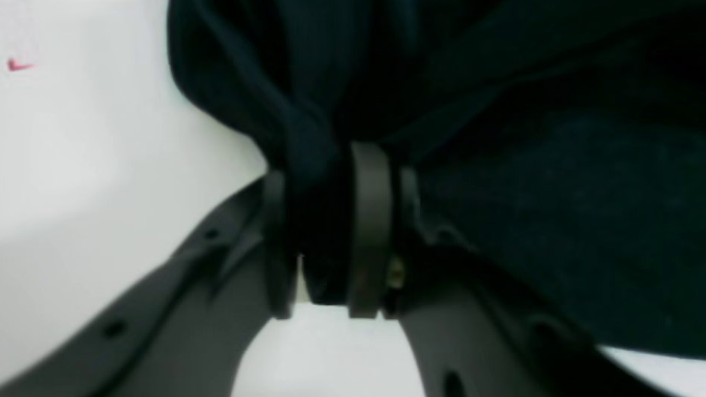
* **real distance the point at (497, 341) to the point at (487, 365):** 0.6 cm.
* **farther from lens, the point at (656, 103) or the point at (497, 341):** The point at (656, 103).
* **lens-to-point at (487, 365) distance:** 6.5 cm.
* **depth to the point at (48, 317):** 12.0 cm.
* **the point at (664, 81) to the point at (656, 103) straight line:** 0.7 cm.
